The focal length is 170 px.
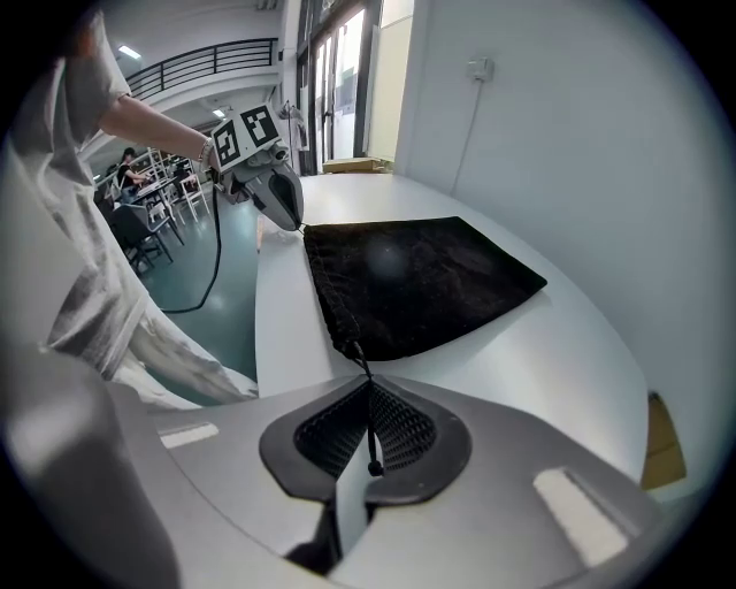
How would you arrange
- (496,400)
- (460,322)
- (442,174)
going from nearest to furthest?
(496,400)
(460,322)
(442,174)

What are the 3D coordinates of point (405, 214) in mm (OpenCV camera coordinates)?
(88, -175, 393)

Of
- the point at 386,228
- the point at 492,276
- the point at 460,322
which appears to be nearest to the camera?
the point at 460,322

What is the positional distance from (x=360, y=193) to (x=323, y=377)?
1.683 ft

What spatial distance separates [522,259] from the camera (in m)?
0.32

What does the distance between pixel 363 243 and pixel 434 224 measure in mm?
175

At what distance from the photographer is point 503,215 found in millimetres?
495

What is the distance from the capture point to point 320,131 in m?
2.10

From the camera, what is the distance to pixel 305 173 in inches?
122.21

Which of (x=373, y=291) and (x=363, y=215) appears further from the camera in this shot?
(x=363, y=215)

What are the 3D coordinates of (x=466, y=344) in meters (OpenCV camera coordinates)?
(0.105, 0.061, 0.166)

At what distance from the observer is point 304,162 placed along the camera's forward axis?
2.93 metres

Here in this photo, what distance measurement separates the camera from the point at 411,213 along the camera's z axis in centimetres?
40.3

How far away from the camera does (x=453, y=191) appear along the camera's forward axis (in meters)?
0.63

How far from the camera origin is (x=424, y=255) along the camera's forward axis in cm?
25.8

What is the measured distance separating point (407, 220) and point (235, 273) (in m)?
1.72

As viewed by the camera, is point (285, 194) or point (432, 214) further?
point (432, 214)

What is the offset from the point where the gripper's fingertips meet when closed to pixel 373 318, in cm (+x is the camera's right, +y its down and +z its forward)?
(1.2, -2.2, 6.5)

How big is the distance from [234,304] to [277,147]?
140.2 centimetres

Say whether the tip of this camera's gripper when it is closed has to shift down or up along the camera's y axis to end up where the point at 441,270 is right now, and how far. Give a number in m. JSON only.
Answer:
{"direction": "up", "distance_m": 0.076}

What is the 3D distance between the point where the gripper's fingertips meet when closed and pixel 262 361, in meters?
0.10

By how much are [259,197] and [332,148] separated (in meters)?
2.50

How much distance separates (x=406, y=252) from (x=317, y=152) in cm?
330.6

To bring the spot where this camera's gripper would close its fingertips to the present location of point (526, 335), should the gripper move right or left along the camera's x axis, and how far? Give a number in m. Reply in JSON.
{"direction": "right", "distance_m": 0.215}

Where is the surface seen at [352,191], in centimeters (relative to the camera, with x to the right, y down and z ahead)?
(-5.2, -30.5, 50.9)

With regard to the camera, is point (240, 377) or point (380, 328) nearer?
point (380, 328)

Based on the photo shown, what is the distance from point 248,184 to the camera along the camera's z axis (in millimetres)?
204
